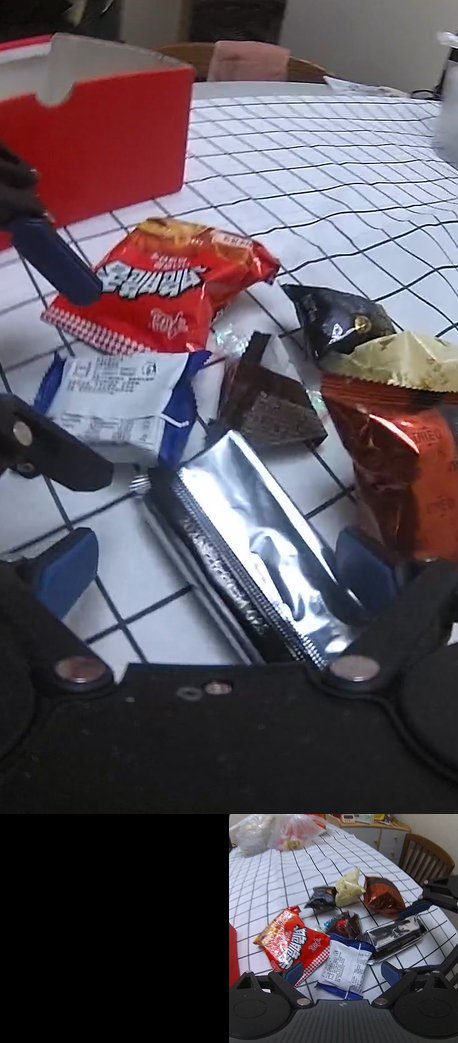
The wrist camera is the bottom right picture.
i need the depth for the spot at pixel x=277, y=944
Reply in plain English.
Answer: The spot at pixel x=277, y=944 sits about 0.170 m away.
What's the difference between how far the big red bag at x=291, y=941 is and how far the spot at pixel x=398, y=985 is from the camera? Reply in plain English.
Answer: 0.097 m behind.
distance from camera to the spot at pixel x=439, y=887? Reply in plain English.
Answer: Its depth is about 0.136 m.
